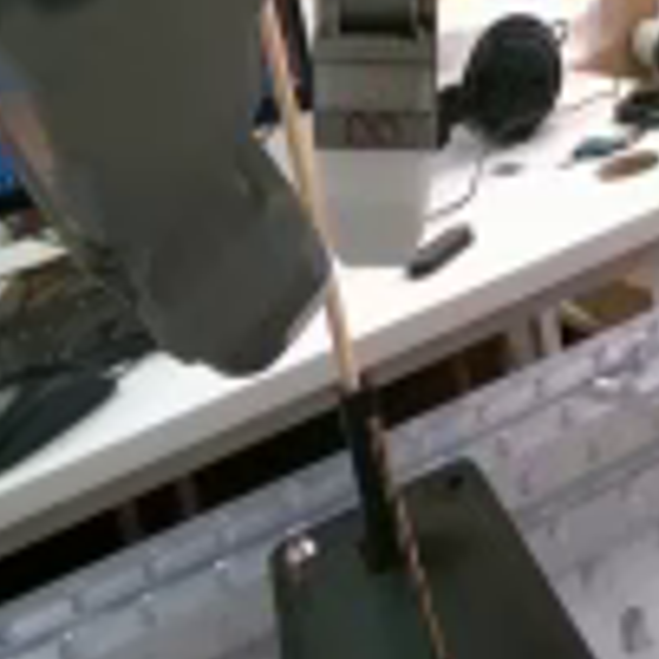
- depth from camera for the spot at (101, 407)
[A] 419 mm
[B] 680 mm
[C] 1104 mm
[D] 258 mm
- B
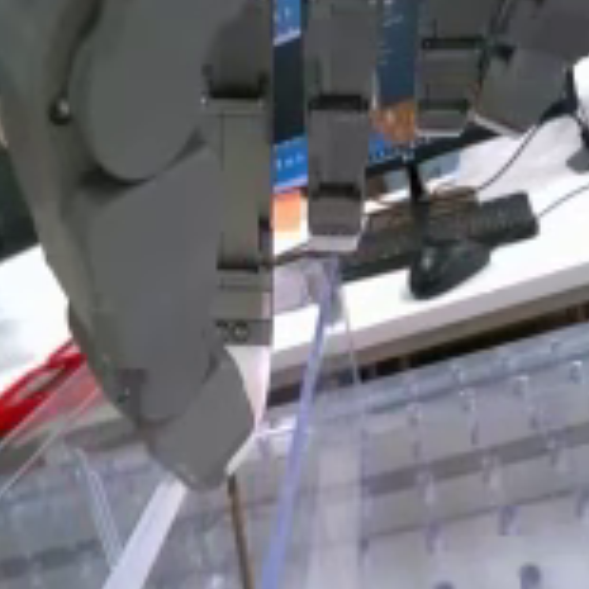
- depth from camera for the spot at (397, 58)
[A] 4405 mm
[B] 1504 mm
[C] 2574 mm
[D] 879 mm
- D
